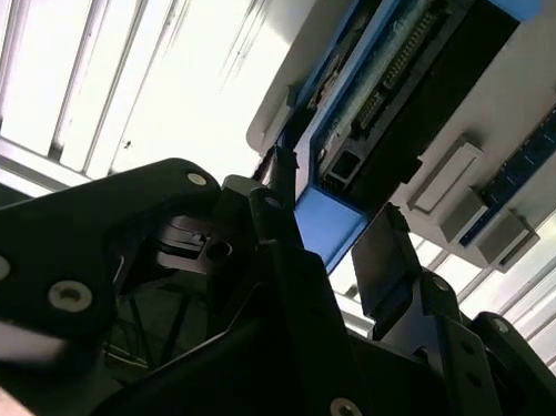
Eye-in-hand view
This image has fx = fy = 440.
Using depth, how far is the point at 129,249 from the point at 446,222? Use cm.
I get 25.7 cm.

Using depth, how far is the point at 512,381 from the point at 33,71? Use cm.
I get 30.3 cm.

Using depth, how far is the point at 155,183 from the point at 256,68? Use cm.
I get 19.1 cm.

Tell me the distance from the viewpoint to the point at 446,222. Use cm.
Approximately 29.9 cm.

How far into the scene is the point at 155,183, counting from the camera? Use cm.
Estimated at 9.9 cm.

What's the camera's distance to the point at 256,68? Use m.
About 0.272 m from the camera.

